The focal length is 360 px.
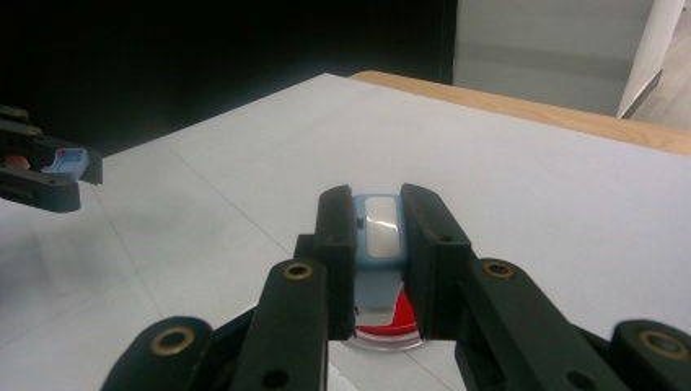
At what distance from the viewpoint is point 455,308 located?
0.076 metres

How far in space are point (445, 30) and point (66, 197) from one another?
5.031 feet

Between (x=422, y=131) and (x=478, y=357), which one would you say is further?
(x=422, y=131)

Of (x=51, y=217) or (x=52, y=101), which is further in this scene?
(x=52, y=101)

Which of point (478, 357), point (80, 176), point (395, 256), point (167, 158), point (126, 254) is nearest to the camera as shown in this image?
point (478, 357)

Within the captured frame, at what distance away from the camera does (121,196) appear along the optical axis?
361 millimetres

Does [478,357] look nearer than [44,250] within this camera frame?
Yes

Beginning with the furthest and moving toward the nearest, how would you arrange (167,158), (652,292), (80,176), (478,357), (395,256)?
(167,158) > (80,176) > (652,292) > (395,256) > (478,357)

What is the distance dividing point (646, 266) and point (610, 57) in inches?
58.17

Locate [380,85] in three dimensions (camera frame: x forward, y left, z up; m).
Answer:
(0.574, -0.058, 0.177)

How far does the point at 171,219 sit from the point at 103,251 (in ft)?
0.190

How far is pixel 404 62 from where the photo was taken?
1182mm

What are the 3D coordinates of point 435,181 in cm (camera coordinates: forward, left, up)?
(31.5, -8.1, 1.2)

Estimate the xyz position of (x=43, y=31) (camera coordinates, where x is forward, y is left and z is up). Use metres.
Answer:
(0.447, 0.383, 0.207)

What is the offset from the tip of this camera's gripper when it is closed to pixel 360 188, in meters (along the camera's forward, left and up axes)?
(0.210, -0.006, 0.013)

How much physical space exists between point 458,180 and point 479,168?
28 millimetres

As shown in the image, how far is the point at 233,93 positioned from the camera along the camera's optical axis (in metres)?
0.673

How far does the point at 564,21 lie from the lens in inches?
51.58

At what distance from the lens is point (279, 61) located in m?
0.749

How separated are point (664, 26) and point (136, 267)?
6.909ft

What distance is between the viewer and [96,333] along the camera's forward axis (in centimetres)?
22.7

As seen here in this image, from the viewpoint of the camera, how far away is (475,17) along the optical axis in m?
1.447

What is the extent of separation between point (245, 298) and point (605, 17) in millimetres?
1587

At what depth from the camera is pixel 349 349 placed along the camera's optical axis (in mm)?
196

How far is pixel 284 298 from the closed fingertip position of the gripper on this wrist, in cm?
5.5

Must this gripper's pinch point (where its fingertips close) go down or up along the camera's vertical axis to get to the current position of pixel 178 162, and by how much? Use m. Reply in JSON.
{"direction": "up", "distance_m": 0.044}

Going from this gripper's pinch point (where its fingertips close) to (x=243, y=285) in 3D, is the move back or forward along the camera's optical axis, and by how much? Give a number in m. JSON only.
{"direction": "forward", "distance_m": 0.132}
